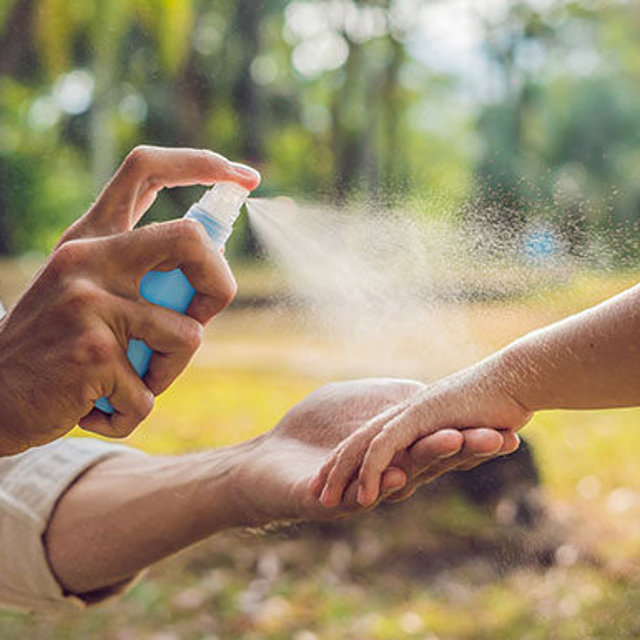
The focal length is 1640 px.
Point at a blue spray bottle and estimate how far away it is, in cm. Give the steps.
Location: (175, 281)
Endpoints: (102, 411), (233, 183)
Span in pixels = √((233 - 102)² + (411 - 183)²) = 263 px
Physical span ≈ 14.5 cm
Depth = focal length · physical span / span in pixels = 1640 · 14.5 / 263 = 90.4 cm
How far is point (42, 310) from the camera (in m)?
0.859
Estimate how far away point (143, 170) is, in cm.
92.9
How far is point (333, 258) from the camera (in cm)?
123.1
